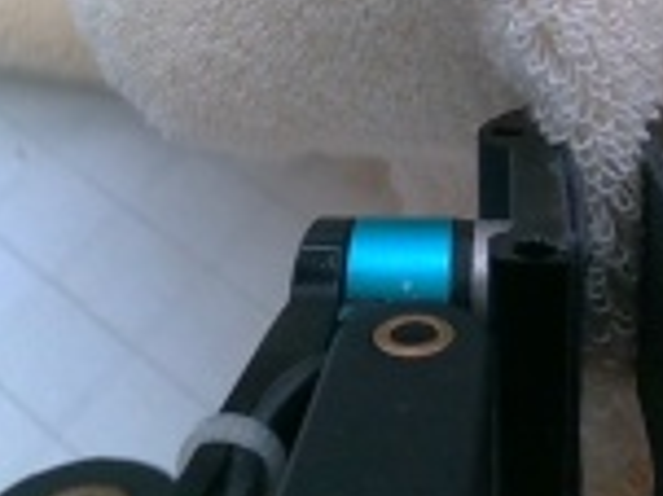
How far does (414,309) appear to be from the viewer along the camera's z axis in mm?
75

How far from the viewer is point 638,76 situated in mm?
105

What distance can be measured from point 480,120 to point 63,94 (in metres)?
0.118

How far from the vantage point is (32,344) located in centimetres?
19.3

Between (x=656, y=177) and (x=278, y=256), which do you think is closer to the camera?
(x=656, y=177)

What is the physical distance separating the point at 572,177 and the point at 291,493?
49 mm

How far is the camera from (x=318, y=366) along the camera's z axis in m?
0.077

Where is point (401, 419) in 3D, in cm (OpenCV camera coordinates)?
(0.5, 1.1, 6.4)

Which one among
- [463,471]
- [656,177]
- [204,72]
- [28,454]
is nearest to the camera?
[463,471]

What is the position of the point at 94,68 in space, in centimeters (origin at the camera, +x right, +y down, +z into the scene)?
(-5.1, -4.0, 21.8)

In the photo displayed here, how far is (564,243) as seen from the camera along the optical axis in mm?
80

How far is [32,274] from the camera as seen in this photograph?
0.655ft

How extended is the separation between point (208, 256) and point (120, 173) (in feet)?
0.095

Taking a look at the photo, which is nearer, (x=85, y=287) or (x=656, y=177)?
(x=656, y=177)

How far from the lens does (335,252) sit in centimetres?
8.8

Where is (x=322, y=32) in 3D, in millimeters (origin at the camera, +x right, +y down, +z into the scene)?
(-1, -30, 135)

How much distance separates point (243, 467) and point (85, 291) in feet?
0.442

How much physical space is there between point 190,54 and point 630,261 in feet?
0.268

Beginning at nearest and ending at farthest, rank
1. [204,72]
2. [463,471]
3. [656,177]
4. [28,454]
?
[463,471] → [656,177] → [204,72] → [28,454]

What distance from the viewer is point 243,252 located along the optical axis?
0.637ft

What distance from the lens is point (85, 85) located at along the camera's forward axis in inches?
8.69

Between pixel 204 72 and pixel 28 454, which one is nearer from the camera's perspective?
pixel 204 72
